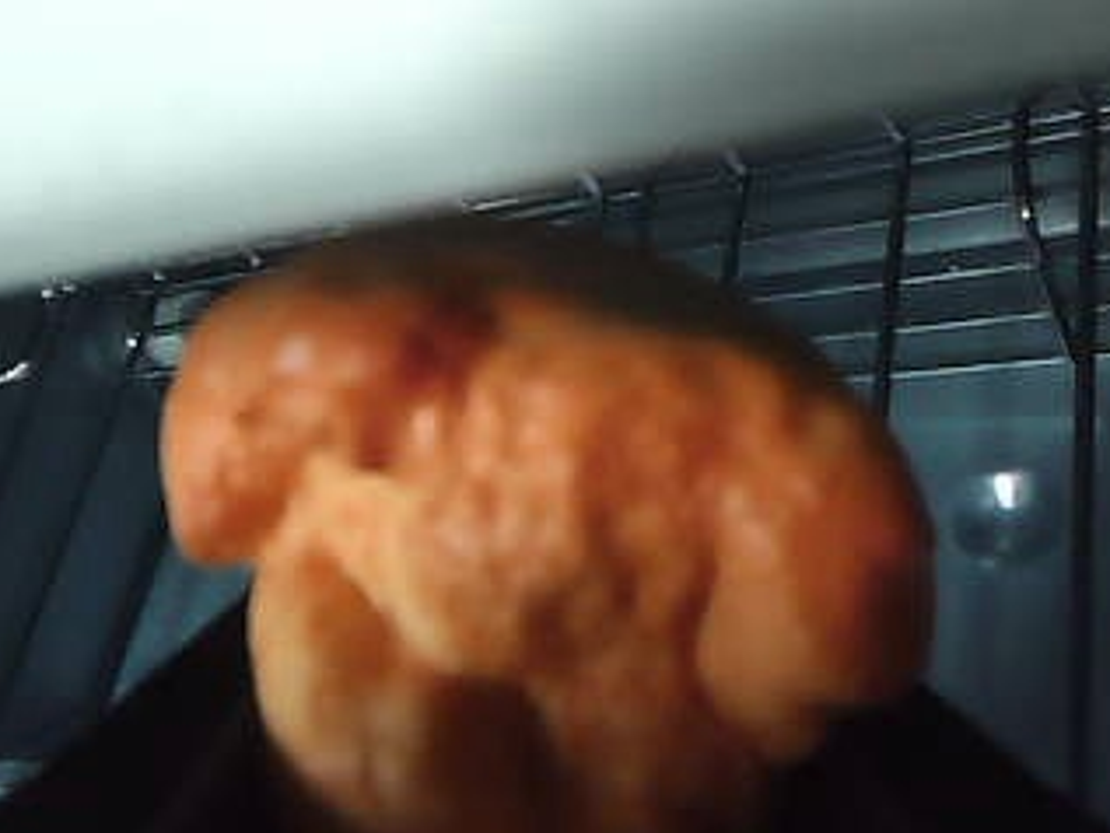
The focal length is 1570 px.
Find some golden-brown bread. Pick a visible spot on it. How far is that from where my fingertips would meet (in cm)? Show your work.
Where the fingertips would meet: at (531, 594), depth ≈ 12.3 cm
Golden-brown bread: at (579, 537), depth ≈ 8.0 cm
Forward = object depth − fingertip depth = 8.0 − 12.3 = -4.3 cm
Right of the fingertips ≈ 0.2 cm
Down from the fingertips ≈ -1.3 cm
Total distance = √(forward² + right² + down²) = √((-4.3)² + 0.2² + (-1.3)²) = 4.5 cm
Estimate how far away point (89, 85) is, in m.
0.06
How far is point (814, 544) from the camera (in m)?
0.08
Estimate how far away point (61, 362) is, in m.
0.32
